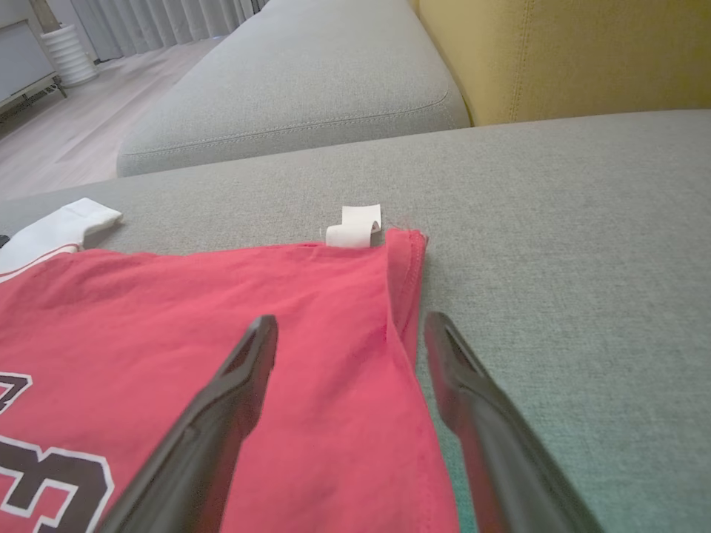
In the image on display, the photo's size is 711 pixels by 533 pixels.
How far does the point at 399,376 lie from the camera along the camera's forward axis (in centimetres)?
15.3

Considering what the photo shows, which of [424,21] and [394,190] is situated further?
[424,21]

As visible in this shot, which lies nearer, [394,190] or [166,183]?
[394,190]

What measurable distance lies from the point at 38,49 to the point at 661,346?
350.7 cm

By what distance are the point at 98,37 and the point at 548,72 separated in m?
4.292

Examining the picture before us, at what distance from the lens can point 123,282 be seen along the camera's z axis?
21.8 cm

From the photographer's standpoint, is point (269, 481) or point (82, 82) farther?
point (82, 82)

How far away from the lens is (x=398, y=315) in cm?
16.9

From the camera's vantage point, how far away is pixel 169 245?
0.254 metres

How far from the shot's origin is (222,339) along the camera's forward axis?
0.180m

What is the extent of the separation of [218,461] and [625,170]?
29.9cm

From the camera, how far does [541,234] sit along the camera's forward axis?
21.1 centimetres

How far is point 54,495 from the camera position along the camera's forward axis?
139 millimetres

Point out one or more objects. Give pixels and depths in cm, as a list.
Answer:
- yellow cushion [598, 52]: 40.4 cm

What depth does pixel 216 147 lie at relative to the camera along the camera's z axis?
0.543 metres

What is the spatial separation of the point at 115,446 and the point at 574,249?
245 millimetres

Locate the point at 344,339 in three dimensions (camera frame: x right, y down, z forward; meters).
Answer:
(-0.005, 0.034, 0.167)

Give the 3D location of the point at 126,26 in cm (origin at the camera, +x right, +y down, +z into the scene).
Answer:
(-204.6, -214.7, 327.5)
